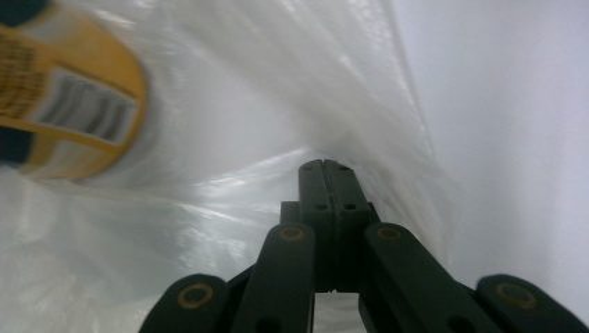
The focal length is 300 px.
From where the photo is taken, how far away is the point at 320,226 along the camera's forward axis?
7.8 centimetres

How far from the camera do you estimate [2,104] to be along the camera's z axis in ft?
0.278

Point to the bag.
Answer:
(243, 104)

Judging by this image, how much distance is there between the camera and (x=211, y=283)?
0.059 metres

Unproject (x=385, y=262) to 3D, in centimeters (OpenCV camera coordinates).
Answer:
(1.9, 2.0, 6.2)

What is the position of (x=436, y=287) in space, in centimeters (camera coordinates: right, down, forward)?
(2.6, 2.2, 5.5)

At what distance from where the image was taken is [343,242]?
3.07 inches

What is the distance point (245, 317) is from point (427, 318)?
30 mm

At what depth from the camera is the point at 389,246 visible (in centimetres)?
6.8

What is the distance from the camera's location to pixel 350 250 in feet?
0.257

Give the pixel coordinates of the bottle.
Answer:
(71, 104)

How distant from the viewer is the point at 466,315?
0.048m

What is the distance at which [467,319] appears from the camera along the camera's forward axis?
1.88 inches
